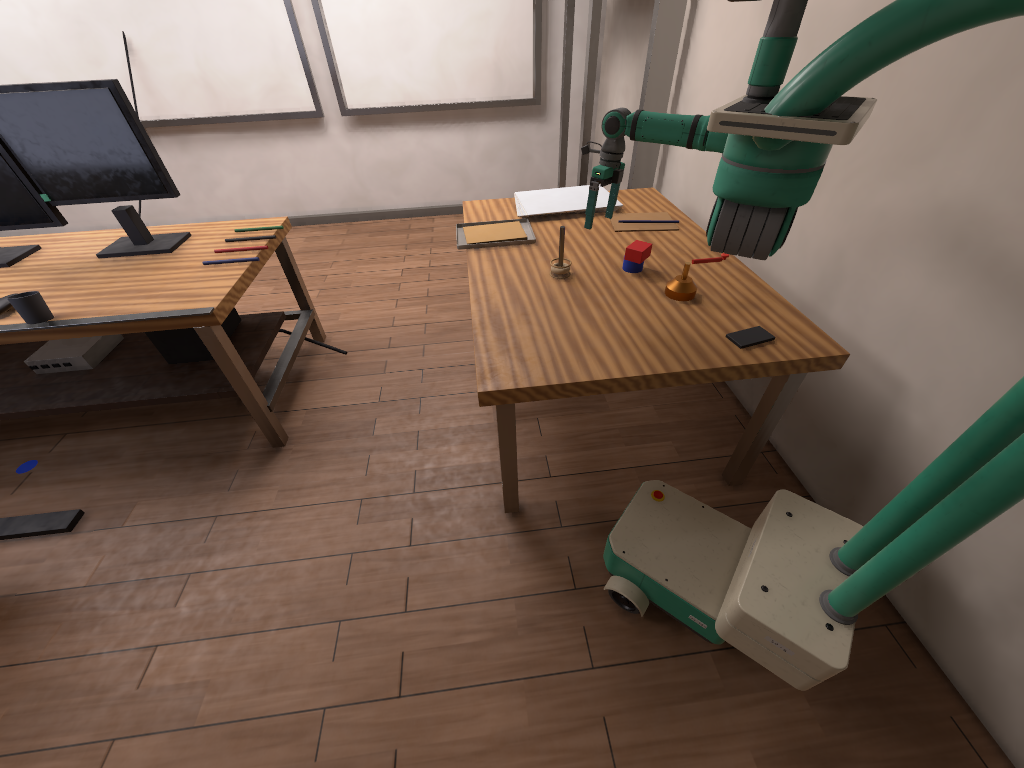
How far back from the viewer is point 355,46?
329.3cm

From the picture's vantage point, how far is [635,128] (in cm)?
114.5

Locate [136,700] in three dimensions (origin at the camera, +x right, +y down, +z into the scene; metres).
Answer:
(-1.154, 0.973, 1.267)

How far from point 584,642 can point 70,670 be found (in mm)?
1665

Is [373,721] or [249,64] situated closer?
[373,721]

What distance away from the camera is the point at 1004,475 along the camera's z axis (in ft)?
2.079

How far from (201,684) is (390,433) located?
42.89 inches

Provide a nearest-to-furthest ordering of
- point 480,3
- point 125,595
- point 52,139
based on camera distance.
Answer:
point 125,595 → point 52,139 → point 480,3

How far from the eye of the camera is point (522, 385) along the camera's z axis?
117.6 centimetres

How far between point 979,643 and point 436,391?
2156 millimetres

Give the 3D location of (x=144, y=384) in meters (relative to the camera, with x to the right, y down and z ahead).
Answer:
(-1.709, 0.002, 1.917)

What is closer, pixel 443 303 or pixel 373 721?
pixel 373 721

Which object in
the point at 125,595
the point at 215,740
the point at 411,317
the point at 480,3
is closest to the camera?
the point at 215,740

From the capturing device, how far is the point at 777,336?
130.9 centimetres

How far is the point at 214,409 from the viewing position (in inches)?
87.01

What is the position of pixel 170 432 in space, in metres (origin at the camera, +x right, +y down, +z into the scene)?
(-1.736, 0.247, 2.095)

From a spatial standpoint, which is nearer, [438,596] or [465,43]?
[438,596]

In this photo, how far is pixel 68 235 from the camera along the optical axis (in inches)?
82.32

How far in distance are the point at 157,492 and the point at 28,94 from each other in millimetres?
1597

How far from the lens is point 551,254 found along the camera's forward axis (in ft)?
5.898

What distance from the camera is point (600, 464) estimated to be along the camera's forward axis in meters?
1.864

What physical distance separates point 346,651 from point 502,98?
13.511 feet

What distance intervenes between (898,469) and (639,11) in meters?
3.192
